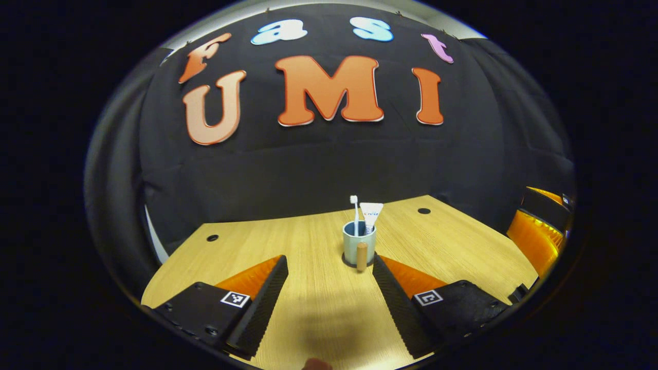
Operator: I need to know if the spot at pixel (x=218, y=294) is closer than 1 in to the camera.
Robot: no
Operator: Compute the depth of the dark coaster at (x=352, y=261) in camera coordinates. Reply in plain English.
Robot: The dark coaster at (x=352, y=261) sits about 11.9 in away.
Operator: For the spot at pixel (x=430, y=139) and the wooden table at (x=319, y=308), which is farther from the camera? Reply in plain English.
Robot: I think the spot at pixel (x=430, y=139).
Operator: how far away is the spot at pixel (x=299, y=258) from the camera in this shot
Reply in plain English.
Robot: 13.4 in from the camera.
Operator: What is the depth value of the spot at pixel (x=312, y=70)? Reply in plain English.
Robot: Looks like 14.0 in.
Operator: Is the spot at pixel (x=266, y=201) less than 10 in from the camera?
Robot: no
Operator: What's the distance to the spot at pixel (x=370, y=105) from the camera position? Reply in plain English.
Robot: Estimated at 16.7 in.
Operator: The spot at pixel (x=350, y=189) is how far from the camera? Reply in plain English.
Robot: Roughly 20.4 in from the viewpoint.
